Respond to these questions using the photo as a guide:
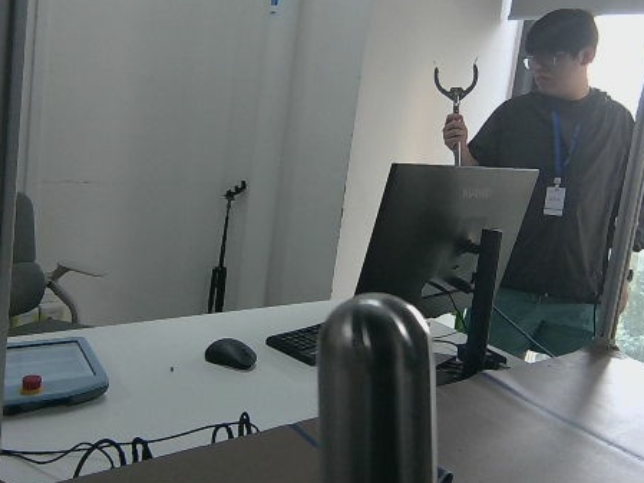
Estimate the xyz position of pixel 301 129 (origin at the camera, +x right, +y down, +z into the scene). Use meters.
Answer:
(-0.083, -0.463, 2.737)

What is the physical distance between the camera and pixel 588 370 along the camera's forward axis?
127.6cm

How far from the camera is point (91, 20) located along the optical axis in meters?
2.52

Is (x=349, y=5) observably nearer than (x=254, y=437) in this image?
No

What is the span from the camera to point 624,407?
1.12 meters

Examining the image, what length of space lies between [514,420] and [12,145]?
79.1cm

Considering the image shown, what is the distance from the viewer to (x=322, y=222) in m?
2.68

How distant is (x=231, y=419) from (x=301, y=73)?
73.79 inches

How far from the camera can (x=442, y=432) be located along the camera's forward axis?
95.4 cm

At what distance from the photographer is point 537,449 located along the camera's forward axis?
3.082 feet

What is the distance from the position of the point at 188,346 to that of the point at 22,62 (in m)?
0.91

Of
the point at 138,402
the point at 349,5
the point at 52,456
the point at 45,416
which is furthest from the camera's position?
the point at 349,5

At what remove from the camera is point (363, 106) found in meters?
2.54

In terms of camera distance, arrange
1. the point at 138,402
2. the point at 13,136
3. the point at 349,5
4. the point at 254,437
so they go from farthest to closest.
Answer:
the point at 349,5, the point at 138,402, the point at 254,437, the point at 13,136

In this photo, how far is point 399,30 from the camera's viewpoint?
2551 mm

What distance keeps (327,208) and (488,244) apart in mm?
1388

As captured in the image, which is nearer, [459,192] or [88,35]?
[459,192]

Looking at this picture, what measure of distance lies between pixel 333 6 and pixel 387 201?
1672 mm

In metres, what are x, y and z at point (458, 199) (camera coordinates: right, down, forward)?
(0.262, -0.080, 1.277)

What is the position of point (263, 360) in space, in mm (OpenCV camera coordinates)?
(-121, 246, 1398)

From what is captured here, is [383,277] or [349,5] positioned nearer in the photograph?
[383,277]

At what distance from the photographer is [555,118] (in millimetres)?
1971
